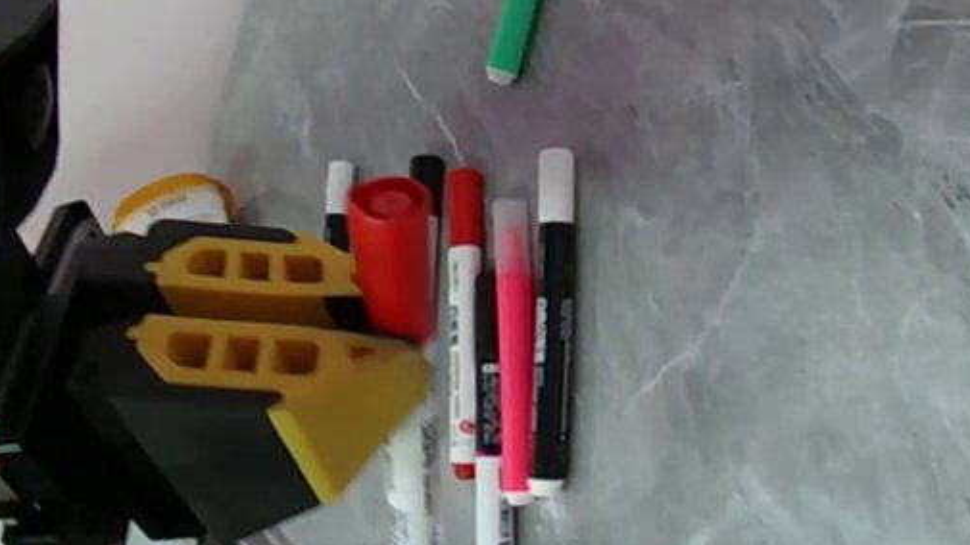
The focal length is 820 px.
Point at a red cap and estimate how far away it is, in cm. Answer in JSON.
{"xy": [387, 213], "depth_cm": 16.7}
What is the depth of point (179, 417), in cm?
15.8
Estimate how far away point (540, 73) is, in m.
0.372
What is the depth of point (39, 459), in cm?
15.1
